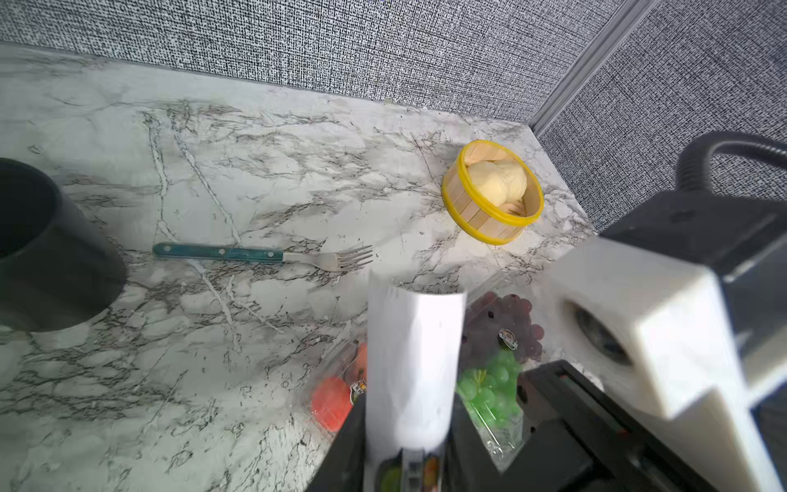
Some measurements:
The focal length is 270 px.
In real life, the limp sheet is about 4 cm long.
